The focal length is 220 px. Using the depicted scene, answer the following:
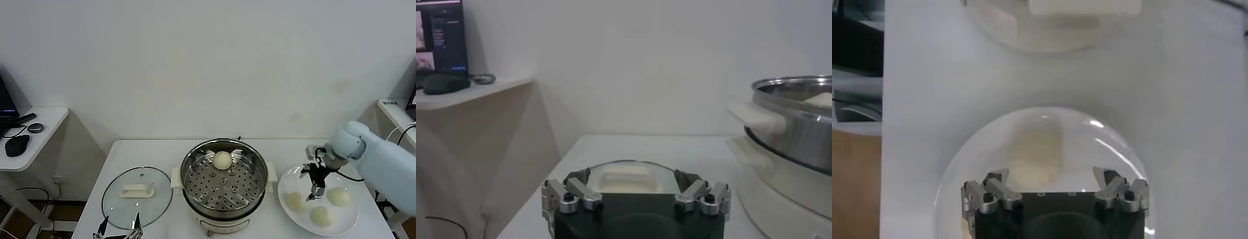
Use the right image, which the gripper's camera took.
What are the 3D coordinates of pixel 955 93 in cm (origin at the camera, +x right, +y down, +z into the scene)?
(-12.7, -4.1, 31.5)

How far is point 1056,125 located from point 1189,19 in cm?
27.4

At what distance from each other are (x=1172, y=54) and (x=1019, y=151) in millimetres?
280

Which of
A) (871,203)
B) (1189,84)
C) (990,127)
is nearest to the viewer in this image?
(990,127)

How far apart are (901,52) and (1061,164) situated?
0.942 ft

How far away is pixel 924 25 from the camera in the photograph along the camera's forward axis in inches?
12.60

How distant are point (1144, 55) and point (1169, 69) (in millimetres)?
44

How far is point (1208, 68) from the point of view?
0.335 m

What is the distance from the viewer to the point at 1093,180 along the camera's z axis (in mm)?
311

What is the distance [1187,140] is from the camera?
1.074 ft

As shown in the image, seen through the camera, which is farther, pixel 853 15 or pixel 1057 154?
pixel 853 15

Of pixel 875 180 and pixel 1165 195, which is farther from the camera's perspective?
pixel 875 180

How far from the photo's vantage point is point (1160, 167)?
12.69 inches

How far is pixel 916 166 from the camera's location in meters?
0.306

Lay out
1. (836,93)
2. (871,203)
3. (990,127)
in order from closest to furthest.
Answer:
(990,127)
(836,93)
(871,203)

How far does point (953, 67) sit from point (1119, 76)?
0.826 feet

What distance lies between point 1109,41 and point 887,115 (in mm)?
347

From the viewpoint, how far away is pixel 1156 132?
326 millimetres

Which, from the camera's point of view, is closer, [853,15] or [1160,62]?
[1160,62]

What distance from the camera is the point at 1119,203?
0.495ft

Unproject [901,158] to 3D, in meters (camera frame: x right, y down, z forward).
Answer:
(-0.202, 0.052, 0.305)

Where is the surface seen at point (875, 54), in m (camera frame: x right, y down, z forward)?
(-0.585, -0.235, 0.746)

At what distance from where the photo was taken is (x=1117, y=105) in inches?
12.84
